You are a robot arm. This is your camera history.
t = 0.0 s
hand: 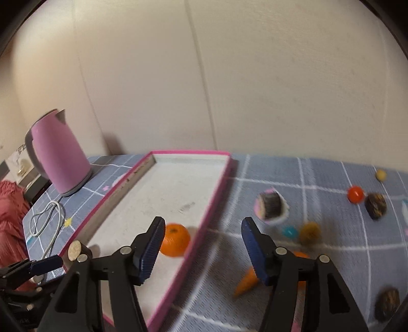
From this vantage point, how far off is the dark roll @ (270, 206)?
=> around 16.8 centimetres
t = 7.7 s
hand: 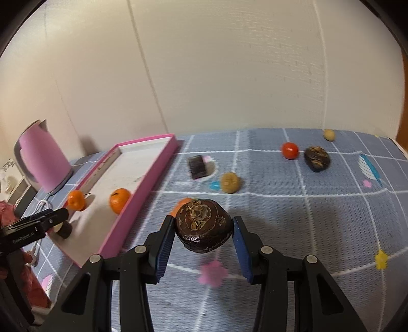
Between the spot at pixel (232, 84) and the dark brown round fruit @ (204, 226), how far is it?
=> around 28.9 centimetres
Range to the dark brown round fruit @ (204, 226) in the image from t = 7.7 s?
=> around 10.4 centimetres
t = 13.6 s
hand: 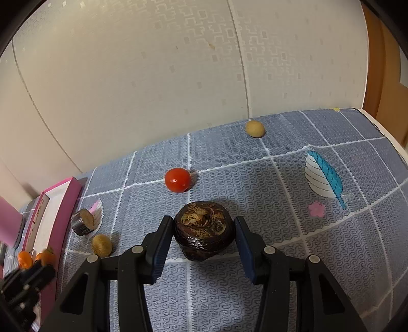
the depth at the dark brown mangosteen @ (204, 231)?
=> around 10.3 centimetres
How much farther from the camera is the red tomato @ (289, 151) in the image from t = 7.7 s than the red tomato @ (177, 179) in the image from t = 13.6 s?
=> 5.1 centimetres
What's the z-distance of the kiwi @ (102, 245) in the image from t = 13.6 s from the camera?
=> around 13.1 centimetres
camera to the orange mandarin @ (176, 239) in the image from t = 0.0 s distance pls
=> around 15.0 centimetres
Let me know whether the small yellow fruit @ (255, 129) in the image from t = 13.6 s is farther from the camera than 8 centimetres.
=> yes
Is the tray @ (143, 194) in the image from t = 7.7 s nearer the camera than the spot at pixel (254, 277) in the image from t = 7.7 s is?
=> no
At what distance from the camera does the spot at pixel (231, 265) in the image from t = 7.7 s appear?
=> around 13.3 centimetres
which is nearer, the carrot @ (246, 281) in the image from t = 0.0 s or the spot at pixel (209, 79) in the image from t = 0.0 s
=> the carrot @ (246, 281) in the image from t = 0.0 s
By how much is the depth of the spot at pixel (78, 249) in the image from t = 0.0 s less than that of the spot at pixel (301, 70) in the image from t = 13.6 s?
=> 2.8 centimetres
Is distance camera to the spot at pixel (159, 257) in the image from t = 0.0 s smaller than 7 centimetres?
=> no
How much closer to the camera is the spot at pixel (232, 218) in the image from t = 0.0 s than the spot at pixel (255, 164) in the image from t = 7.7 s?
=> 3.8 centimetres
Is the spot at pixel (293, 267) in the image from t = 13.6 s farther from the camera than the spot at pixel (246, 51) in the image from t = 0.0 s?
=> no
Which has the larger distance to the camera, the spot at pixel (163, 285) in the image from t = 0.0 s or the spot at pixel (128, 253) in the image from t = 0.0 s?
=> the spot at pixel (163, 285) in the image from t = 0.0 s
